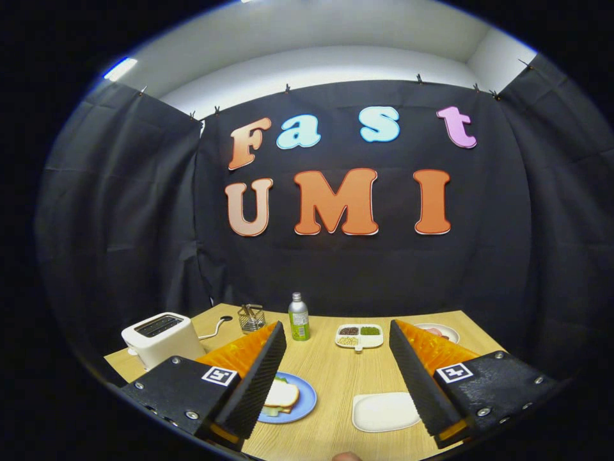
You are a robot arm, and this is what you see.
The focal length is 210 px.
Q: Which is the far one, the white divided dish located at (359,335) or the wooden table located at (332,378)?
A: The white divided dish
Q: How far is the surface at (465,248) located from the surface at (235,146)?
A: Approx. 1.31 meters
Q: Determine whether the surface at (237,379) is positioned farther from the camera than the small plate located at (444,331). Yes or no?
A: No
Q: Which lies at a shorter distance from the camera: the green bottle located at (299,317) or the surface at (431,258)?
A: The green bottle located at (299,317)
Q: the surface at (208,307) further than 0.9 meters from cam
Yes or no?
A: Yes
Q: Camera-to-surface at (235,146) range?
A: Approx. 1.07 meters
